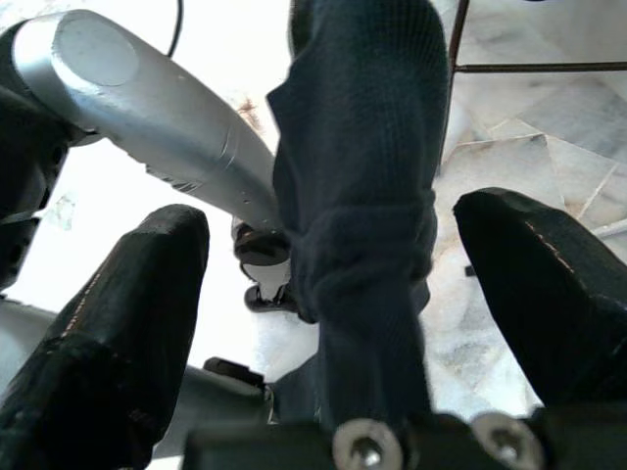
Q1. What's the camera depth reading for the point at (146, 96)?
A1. Approximately 0.295 meters

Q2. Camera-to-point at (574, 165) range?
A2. Approximately 0.867 meters

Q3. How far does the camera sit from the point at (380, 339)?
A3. Approximately 0.081 meters

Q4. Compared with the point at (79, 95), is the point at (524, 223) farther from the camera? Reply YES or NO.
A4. NO

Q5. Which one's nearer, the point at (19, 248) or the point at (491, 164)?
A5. The point at (19, 248)

